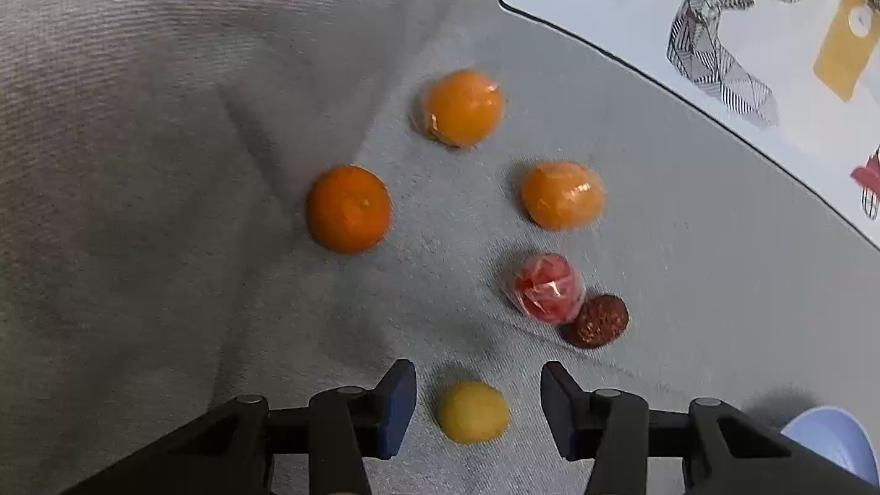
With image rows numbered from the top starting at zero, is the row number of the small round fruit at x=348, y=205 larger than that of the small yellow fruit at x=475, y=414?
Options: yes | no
no
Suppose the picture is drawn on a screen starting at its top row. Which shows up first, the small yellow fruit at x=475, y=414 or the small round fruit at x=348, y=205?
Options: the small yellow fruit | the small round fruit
the small round fruit
